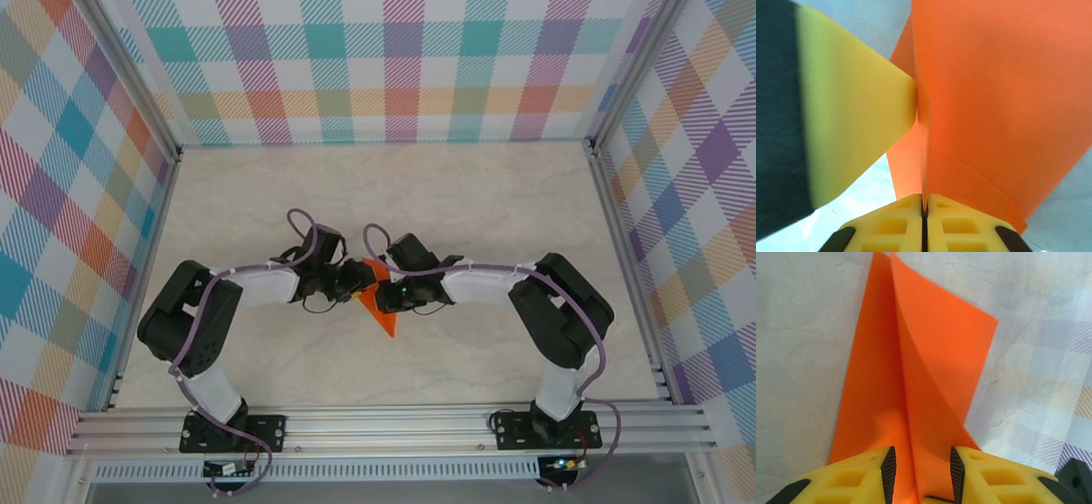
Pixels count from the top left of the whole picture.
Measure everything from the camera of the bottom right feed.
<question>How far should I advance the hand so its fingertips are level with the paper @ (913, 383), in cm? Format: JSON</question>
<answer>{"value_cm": 2.5}</answer>
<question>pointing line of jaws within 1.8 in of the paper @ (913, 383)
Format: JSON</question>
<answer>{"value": true}</answer>
